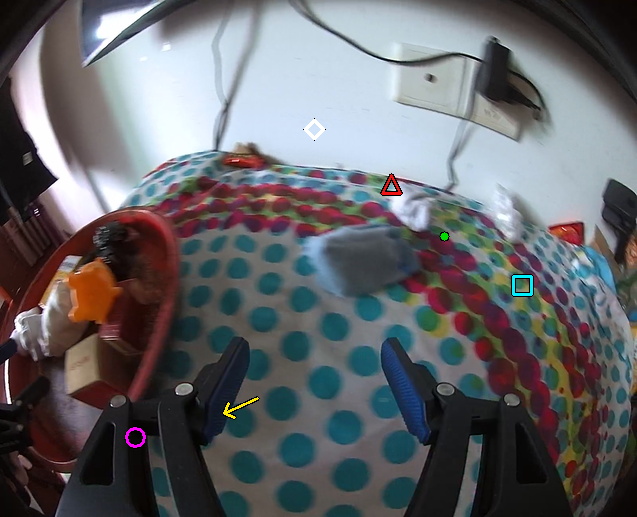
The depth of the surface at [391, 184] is 310 millimeters.
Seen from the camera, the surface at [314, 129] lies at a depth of 306 millimeters.
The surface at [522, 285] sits 198 millimeters from the camera.
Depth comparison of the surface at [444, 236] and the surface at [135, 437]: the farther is the surface at [444, 236].
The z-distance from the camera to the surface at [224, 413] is 73 millimeters.
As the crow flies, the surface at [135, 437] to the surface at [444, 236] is 301 millimeters.
